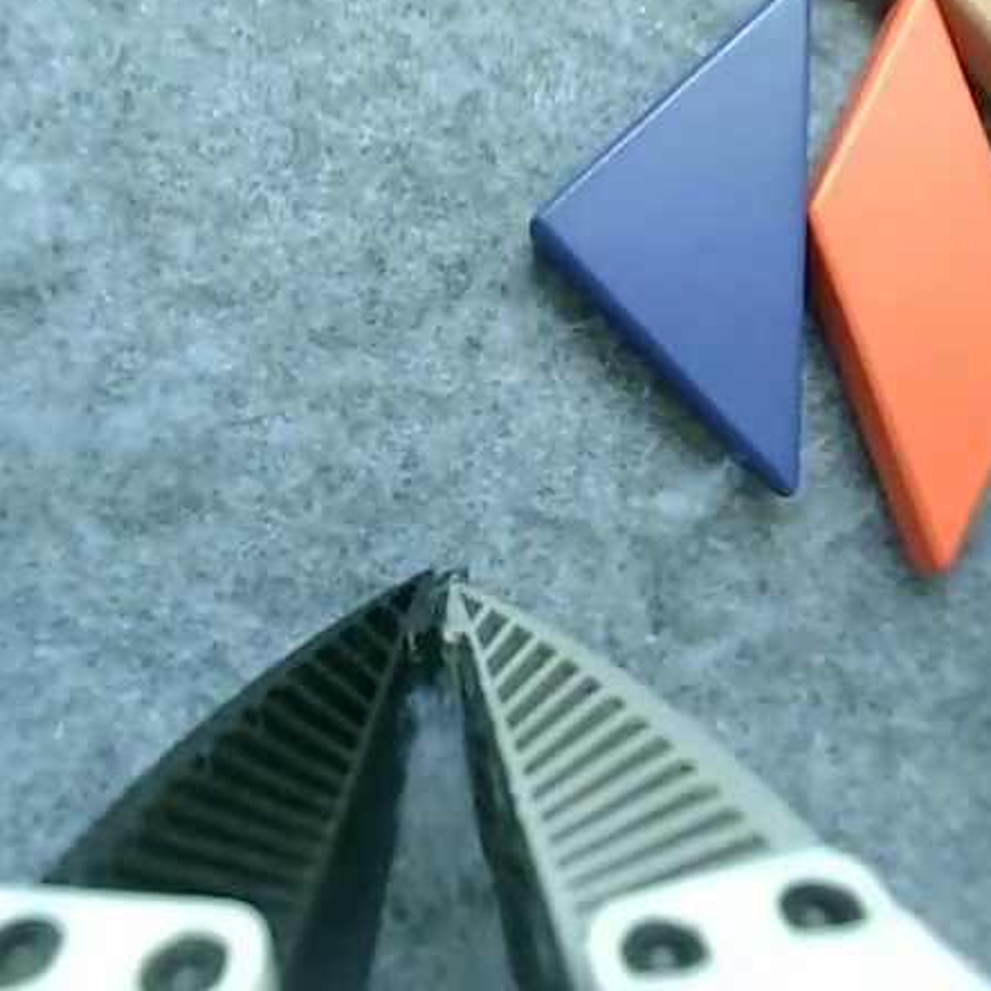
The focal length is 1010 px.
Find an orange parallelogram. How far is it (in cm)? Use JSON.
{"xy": [929, 293], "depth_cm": 12.7}
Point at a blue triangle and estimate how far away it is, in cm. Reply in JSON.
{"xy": [677, 228], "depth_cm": 12.5}
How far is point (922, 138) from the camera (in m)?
0.13
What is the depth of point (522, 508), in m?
0.13
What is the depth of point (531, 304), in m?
0.13
